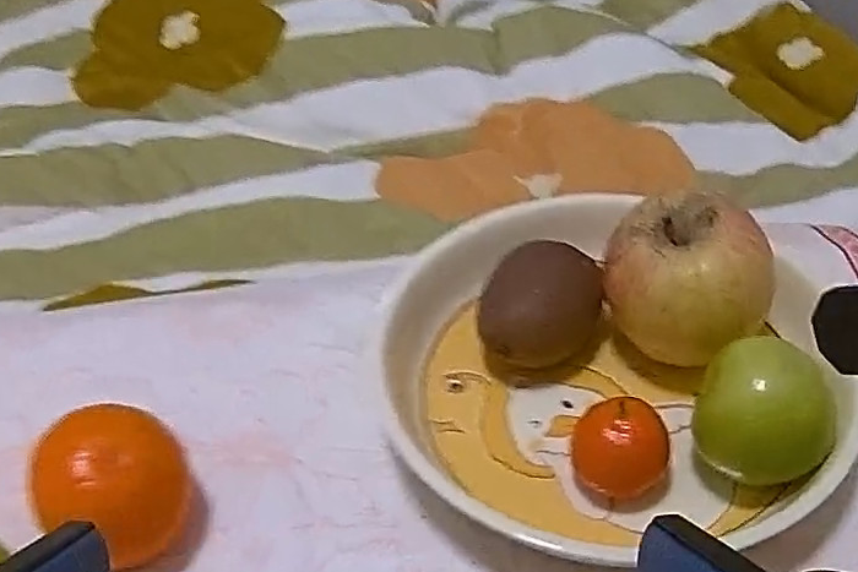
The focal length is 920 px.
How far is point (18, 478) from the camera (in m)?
0.371
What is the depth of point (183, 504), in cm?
32.8
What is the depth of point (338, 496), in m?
0.352
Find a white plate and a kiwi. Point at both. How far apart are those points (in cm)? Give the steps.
White plate: at (493, 421), depth ≈ 36.6 cm
Kiwi: at (541, 305), depth ≈ 36.8 cm
Gap across the image ≈ 5.1 cm
Depth gap = 36.8 − 36.6 = 0.2 cm
Total distance = √(gap across the image² + depth gap²) = √(5.1² + 0.2²) = 5.1 cm
